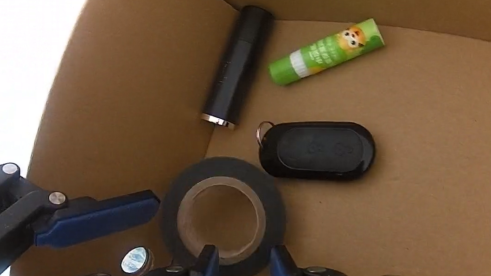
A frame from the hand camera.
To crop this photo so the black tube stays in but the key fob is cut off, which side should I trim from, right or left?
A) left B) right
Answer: B) right
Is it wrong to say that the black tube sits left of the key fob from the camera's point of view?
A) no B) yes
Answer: A) no
